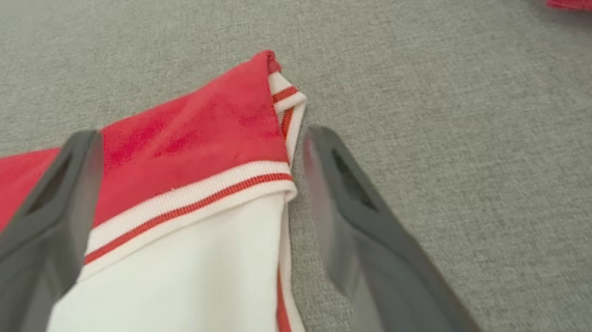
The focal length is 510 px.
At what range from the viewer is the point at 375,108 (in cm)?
22.1

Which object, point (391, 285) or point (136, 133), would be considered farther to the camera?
point (136, 133)

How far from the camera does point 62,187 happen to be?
0.09m

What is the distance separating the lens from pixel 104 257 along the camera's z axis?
18.7 cm

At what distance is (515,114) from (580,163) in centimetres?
2.8

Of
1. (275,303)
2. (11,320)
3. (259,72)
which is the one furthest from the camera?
(259,72)

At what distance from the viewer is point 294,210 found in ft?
0.64

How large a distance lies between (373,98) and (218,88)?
0.07 m

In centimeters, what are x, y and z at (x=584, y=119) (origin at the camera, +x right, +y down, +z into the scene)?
(10.6, -1.8, 20.5)

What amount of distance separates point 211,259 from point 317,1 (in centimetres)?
16.2

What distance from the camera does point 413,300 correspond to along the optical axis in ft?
0.25

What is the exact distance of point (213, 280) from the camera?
0.18 meters

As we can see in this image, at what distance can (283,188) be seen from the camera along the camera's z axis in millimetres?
187

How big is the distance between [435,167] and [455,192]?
12mm

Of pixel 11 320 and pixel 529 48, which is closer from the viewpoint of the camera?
pixel 11 320

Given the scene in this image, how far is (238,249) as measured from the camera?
0.18m

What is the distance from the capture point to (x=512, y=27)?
0.24 metres

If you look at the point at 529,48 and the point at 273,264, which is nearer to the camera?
the point at 273,264

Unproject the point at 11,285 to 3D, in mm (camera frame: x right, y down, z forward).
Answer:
(-40, 17, 70)

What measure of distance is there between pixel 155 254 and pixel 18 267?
11.4 centimetres

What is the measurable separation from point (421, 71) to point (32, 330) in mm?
196

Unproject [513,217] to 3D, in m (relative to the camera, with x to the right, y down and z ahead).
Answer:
(0.071, 0.016, 0.187)

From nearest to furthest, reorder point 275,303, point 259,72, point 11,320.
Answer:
point 11,320
point 275,303
point 259,72
